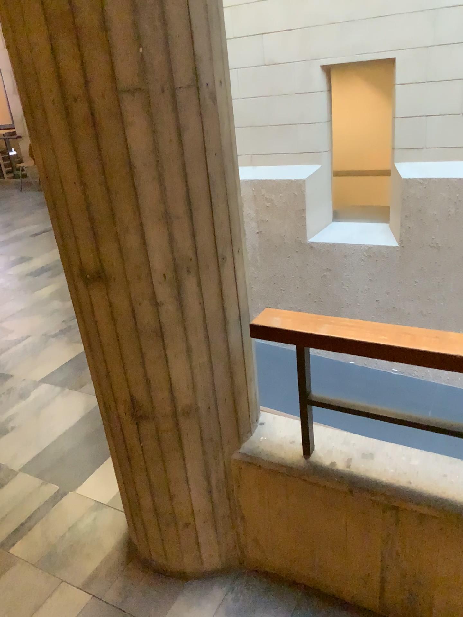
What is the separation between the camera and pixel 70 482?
2225 millimetres

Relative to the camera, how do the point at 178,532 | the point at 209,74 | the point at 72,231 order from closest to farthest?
the point at 209,74 < the point at 72,231 < the point at 178,532

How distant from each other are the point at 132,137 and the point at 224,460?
1.00 meters

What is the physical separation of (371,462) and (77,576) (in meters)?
1.11

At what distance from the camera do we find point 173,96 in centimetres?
116

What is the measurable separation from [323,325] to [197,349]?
0.35 meters

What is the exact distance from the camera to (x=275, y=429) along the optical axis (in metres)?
1.69

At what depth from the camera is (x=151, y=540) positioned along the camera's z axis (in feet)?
5.67

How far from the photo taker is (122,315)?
1.35m

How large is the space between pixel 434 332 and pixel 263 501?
0.78 metres

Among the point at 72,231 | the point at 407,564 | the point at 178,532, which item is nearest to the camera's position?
the point at 72,231

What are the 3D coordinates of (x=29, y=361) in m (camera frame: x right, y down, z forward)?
(-1.30, 0.39, 3.30)

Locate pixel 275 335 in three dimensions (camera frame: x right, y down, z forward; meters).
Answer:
(0.12, 0.09, 1.40)

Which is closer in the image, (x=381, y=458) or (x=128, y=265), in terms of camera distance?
(x=128, y=265)

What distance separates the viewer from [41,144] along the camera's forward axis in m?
1.25

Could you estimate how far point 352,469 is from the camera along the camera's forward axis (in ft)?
4.87

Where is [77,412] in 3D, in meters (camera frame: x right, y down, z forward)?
(-0.81, 0.59, 2.72)

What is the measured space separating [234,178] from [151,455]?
2.79 feet

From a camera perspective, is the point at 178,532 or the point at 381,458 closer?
the point at 381,458

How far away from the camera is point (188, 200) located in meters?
1.27

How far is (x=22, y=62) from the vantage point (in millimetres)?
1155

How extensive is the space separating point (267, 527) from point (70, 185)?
1.21 metres

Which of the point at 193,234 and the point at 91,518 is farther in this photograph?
the point at 91,518
